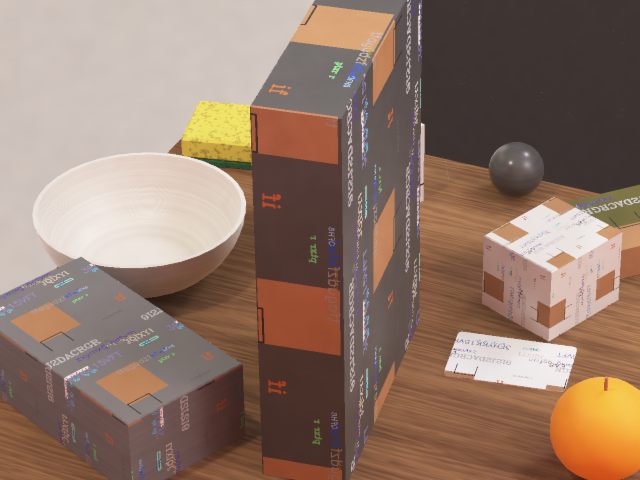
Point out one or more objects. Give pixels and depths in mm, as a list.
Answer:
- ball (516, 169): 1952 mm
- card (510, 361): 1799 mm

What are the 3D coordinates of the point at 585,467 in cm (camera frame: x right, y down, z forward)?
(17.3, 14.8, 165.9)

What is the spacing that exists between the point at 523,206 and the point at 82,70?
199.8cm

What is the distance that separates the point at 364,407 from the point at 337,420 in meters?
0.053

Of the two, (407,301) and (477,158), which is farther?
(477,158)

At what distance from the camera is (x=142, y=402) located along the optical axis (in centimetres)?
166.5

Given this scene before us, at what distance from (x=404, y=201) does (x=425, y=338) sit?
0.134 m

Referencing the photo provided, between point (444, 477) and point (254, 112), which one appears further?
point (444, 477)

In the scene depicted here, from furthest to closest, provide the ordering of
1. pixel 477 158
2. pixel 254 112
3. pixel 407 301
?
1. pixel 477 158
2. pixel 407 301
3. pixel 254 112

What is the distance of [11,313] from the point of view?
1752 mm

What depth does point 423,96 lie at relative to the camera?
7.985ft

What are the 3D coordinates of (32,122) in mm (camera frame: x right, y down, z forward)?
(-424, -173, 3757)

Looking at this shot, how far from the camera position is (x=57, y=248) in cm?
183.1

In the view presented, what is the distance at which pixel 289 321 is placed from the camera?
1.622 metres

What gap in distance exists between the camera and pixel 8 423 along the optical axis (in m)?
1.750

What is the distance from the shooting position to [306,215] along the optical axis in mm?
1573

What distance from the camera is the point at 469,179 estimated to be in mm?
2003

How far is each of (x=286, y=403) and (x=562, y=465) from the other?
19.4cm
